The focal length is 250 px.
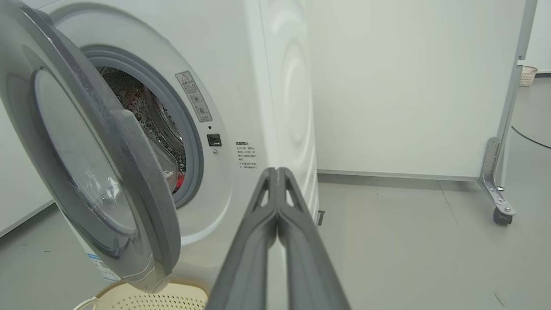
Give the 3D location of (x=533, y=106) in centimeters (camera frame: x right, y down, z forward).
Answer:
(183.8, -34.8, 175.6)

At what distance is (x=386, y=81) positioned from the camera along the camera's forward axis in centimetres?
83.9

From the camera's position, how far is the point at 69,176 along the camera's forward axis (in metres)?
0.51

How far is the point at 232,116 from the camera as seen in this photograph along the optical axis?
35.8 cm

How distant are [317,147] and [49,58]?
2.848 ft

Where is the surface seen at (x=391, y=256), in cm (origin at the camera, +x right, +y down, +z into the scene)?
(34.0, 29.9, 71.9)

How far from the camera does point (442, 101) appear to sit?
2.693 feet

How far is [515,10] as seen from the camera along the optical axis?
0.67 meters

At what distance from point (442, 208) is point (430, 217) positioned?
7.6 cm

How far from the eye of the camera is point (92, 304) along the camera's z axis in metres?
0.49

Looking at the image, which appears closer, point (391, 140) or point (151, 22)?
point (151, 22)

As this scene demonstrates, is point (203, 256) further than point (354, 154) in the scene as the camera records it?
No

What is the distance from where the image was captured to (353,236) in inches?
31.99

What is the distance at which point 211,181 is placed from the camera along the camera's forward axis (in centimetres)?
44.2

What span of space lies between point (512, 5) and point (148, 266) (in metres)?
1.04

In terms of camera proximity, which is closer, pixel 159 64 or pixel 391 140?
pixel 159 64

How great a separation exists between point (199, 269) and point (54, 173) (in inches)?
14.70
